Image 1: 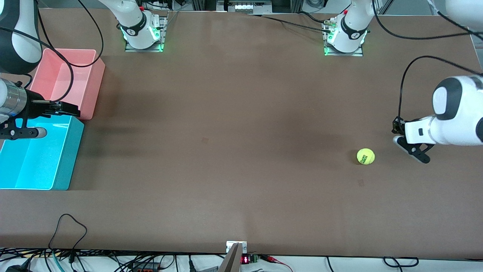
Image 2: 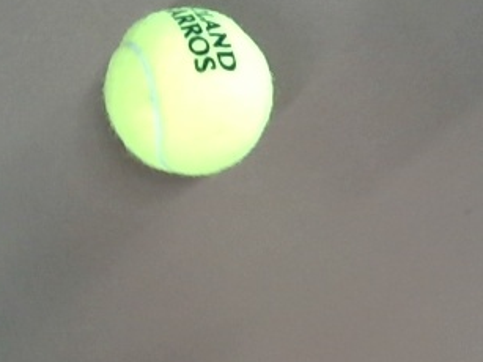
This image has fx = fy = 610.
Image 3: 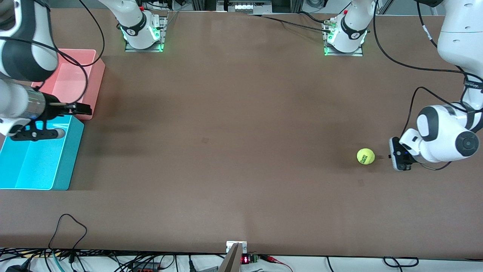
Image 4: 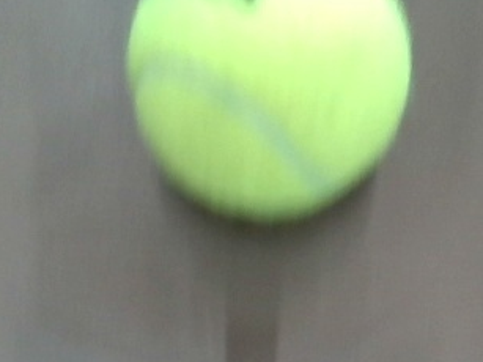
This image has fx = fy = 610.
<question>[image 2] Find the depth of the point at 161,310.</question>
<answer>~318 mm</answer>
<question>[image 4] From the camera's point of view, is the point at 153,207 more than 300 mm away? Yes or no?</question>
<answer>No</answer>
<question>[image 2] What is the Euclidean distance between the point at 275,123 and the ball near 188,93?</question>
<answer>~79 mm</answer>
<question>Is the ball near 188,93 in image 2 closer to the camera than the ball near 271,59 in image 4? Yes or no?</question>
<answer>No</answer>
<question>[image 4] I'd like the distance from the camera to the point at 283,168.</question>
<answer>~138 mm</answer>
